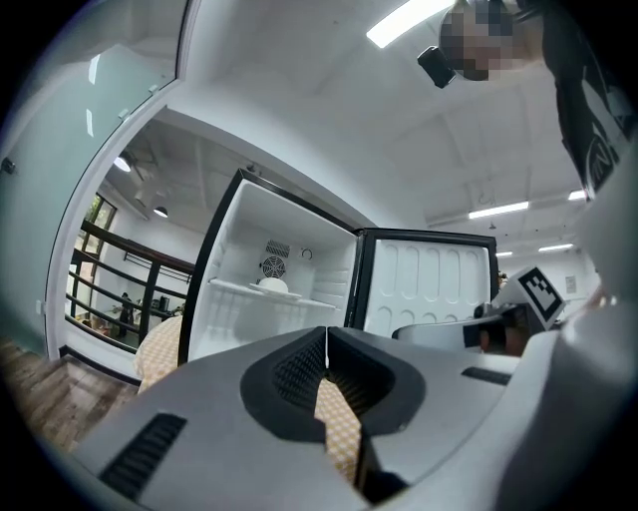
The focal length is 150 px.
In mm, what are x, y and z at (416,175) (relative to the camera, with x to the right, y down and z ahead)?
(1930, -1623, 2549)

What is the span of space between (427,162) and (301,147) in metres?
2.387

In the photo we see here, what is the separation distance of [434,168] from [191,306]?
366.4 cm

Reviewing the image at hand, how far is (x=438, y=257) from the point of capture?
1.170 feet

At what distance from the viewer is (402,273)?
385mm

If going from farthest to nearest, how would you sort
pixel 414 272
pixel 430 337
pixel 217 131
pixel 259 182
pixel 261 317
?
pixel 217 131 → pixel 261 317 → pixel 414 272 → pixel 259 182 → pixel 430 337

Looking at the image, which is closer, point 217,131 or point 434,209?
point 217,131

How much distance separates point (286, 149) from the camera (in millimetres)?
1374

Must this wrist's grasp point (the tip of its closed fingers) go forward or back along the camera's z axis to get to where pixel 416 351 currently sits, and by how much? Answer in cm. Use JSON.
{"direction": "back", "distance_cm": 4.6}

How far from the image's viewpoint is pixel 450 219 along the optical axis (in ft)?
10.799

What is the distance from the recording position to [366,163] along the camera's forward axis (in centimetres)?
224.8

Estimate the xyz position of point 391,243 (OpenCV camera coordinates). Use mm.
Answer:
(208, -36, 420)

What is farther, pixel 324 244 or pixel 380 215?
pixel 380 215

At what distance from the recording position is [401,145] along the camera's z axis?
6.870ft

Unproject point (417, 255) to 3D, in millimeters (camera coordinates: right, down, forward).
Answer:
(271, 0, 382)

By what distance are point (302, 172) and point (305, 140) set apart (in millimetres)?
543

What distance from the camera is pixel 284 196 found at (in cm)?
35.5

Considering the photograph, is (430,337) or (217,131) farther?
(217,131)

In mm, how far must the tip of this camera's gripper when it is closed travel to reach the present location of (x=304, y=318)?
507

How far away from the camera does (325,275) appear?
0.549 meters

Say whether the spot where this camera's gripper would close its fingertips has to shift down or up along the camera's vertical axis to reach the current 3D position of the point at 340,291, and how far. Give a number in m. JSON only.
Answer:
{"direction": "down", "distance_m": 0.062}

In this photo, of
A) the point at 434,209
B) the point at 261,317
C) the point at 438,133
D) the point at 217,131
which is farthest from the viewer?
the point at 434,209

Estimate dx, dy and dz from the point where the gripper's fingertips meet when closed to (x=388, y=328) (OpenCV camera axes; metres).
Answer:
(0.170, 0.141, 0.246)

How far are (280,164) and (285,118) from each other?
754mm

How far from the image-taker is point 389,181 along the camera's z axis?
2622 mm

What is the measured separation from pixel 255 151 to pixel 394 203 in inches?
98.71

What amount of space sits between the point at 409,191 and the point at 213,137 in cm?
357.7
